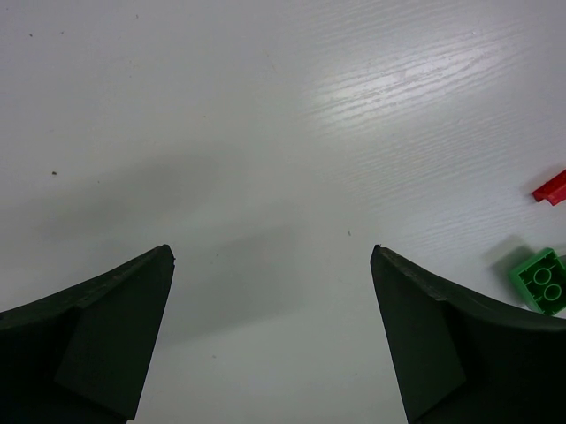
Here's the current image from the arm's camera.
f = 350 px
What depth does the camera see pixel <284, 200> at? 253 millimetres.
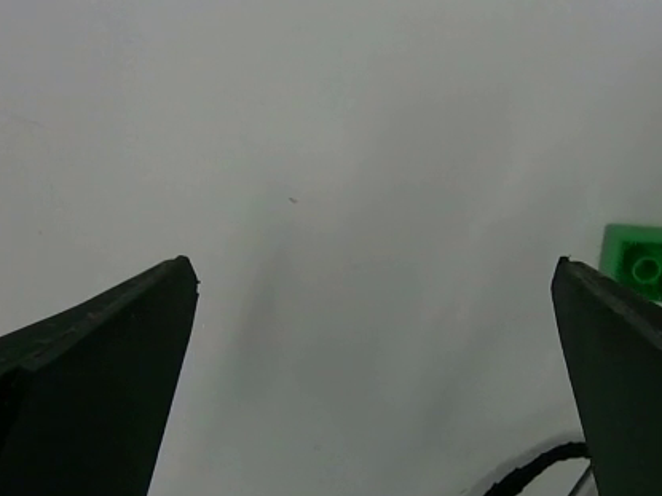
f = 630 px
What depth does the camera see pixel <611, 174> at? 281 millimetres.
